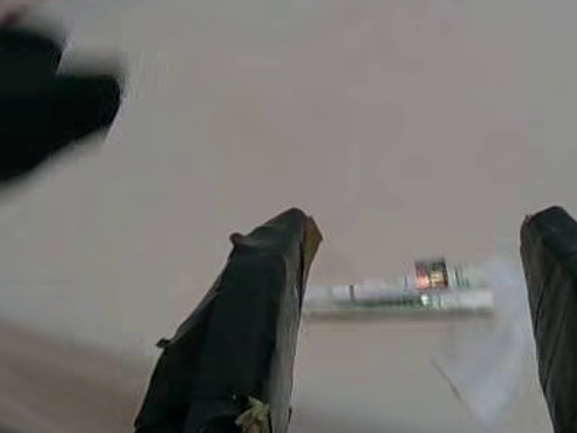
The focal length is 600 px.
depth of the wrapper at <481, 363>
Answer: From where the picture was taken, the wrapper at <481, 363> is about 41.6 cm away.
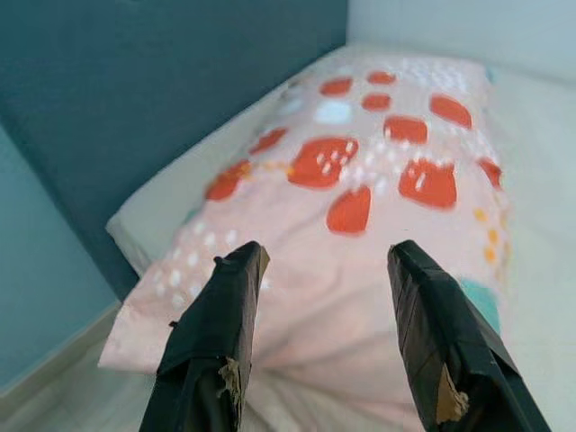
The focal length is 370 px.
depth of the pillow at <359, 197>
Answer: From where the picture was taken, the pillow at <359, 197> is about 36.2 cm away.
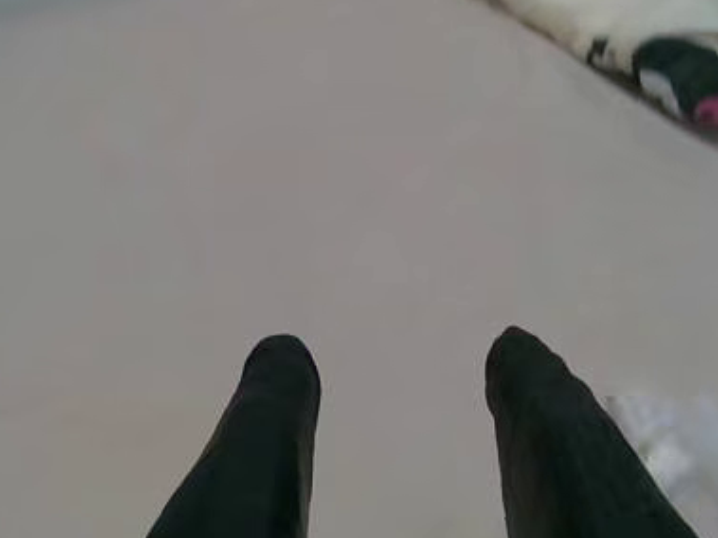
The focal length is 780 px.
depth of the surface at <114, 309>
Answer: From where the picture was taken, the surface at <114, 309> is about 48.5 cm away.
